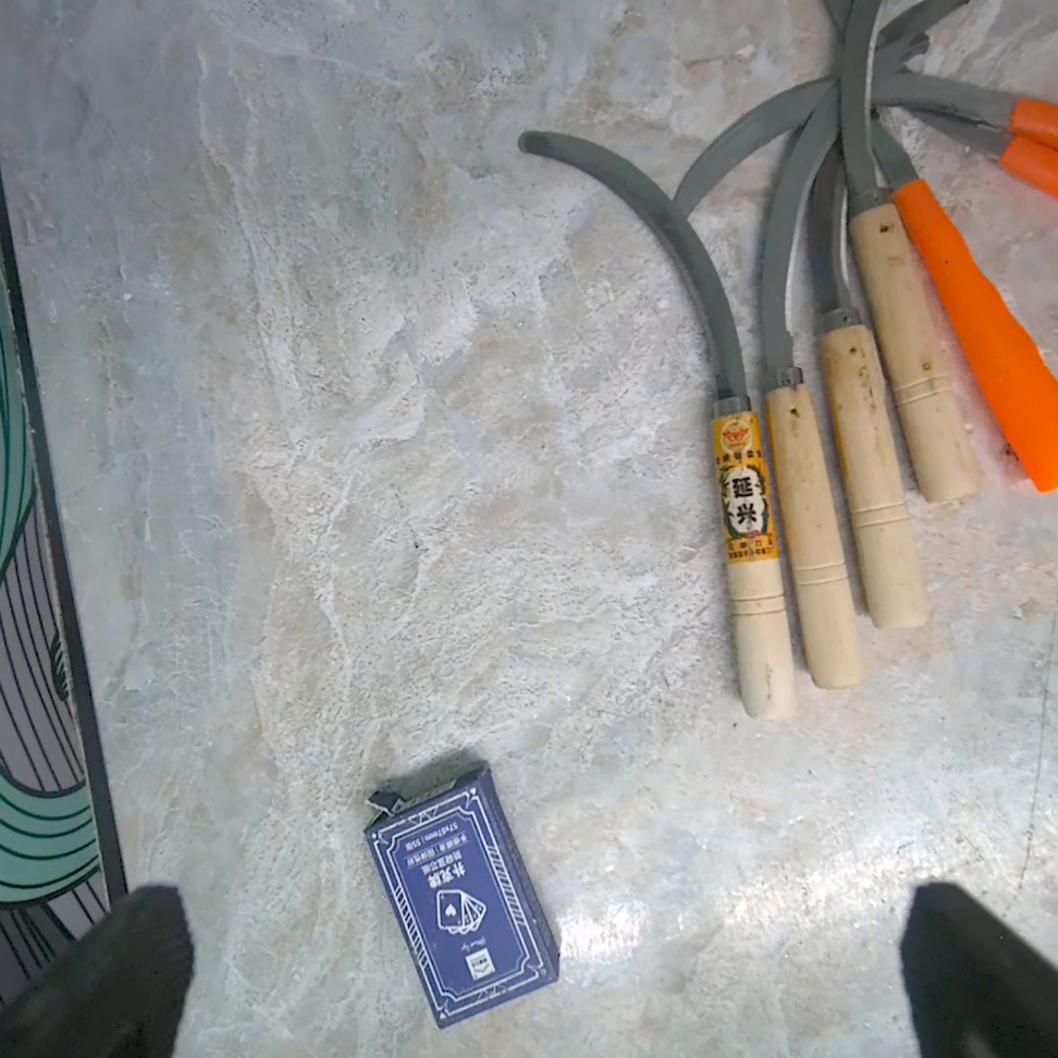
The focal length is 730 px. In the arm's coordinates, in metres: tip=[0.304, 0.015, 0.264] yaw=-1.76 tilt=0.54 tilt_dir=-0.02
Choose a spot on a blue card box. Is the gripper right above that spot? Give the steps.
Blue card box: pixel (460, 899)
Going straight down, the gripper lands at: (596, 642)
Error right in the picture: about -0.062 m
Error up in the picture: about -0.107 m
Picture right, in the arm's axes = (cos(yaw), sin(yaw)) = (cos(-1.76), sin(-1.76)) = (-0.188, -0.982)
Picture up, in the arm's axes = (-sin(yaw), cos(yaw)) = (0.982, -0.188)
Move = error right * picture right + error up * picture up = -0.062 * (-0.188, -0.982) + (-0.107) * (0.982, -0.188) = (-0.093, 0.081) m
Goal = tip + move = (0.304, 0.015) + (-0.093, 0.081) = (0.211, 0.096) m
Distance to move = sqrt((-0.093)^2 + 0.081^2) = 0.123 m
Lined up (within 0.02 m)? 0.123 >= 0.02, so no
